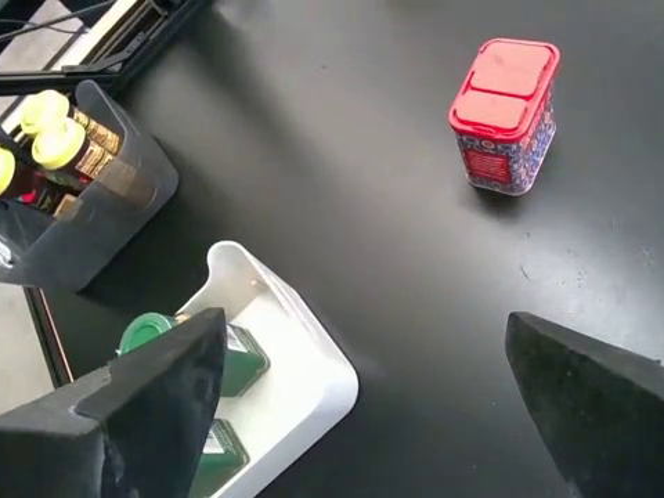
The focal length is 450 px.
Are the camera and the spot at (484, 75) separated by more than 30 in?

no

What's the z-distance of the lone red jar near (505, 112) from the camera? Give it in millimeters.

263 mm or so.

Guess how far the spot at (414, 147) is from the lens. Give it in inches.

That's 15.0 in.

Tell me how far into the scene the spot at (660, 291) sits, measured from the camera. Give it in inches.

10.8 in, roughly.

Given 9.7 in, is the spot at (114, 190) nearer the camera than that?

no

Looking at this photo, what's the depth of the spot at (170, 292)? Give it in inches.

Its depth is about 17.2 in.

